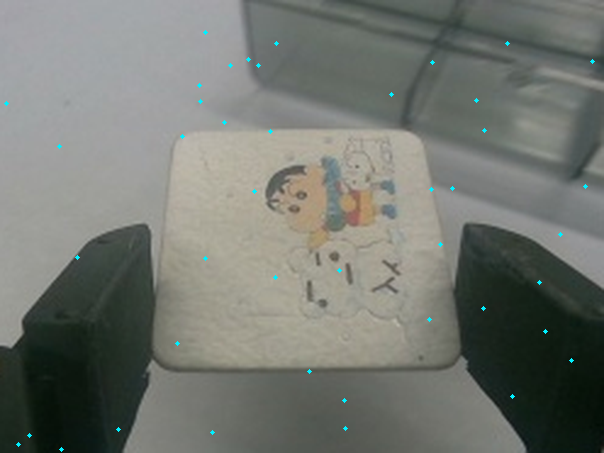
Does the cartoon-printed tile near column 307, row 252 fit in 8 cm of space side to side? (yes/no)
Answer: yes
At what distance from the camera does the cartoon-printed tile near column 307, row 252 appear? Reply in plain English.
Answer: The camera is 9.5 cm from the cartoon-printed tile near column 307, row 252.
